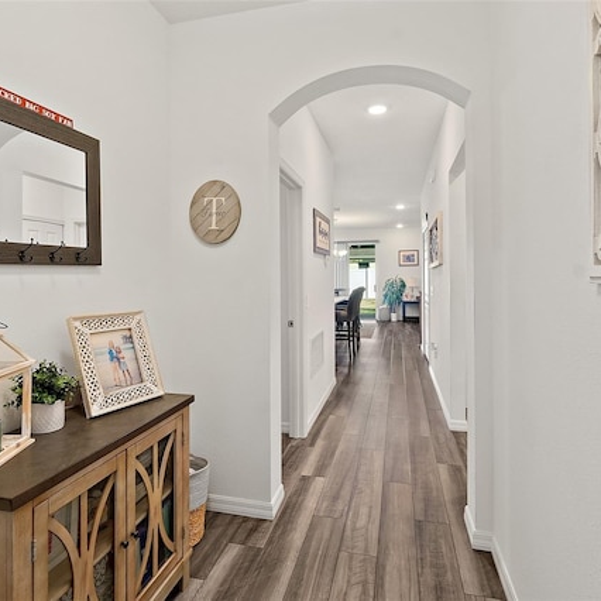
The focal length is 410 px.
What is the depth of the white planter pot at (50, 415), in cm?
137.9
